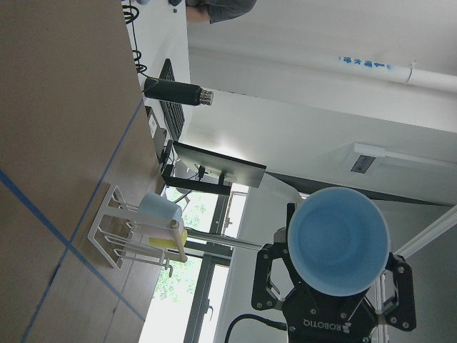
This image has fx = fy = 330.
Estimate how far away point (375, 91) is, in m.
2.316
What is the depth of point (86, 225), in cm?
65.0
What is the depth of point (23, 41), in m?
0.431
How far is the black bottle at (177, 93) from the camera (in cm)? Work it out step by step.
Real size ≈ 6.4 cm
Edges: (176, 102), (180, 82)
Size in the image = sqrt((180 - 176)^2 + (102 - 82)^2) = 20 px
Distance = focal length * real size / size in the image = 330 * 6.4 / 20 = 105.6 cm
